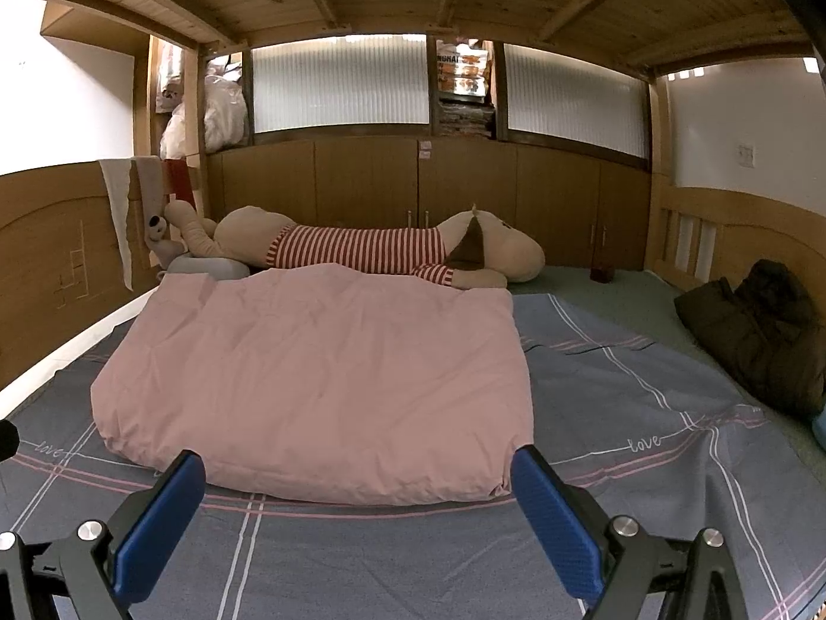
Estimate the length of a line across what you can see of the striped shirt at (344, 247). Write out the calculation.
Real span ≈ 51.6 cm
Edge pixels: (273, 240), (445, 257)
Span in pixels = √((445 - 273)² + (257 - 240)²) = 173 px
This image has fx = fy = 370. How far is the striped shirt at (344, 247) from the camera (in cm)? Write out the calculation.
Distance = focal length × real span / span in pixels = 370 × 51.6 / 173 = 110.4 cm
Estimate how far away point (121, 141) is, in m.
1.946
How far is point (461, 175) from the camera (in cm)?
120.0
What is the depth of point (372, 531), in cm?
32.5
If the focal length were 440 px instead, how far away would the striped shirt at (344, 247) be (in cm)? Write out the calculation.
Distance = focal length × real span / span in pixels = 440 × 51.6 / 173 = 131.2 cm
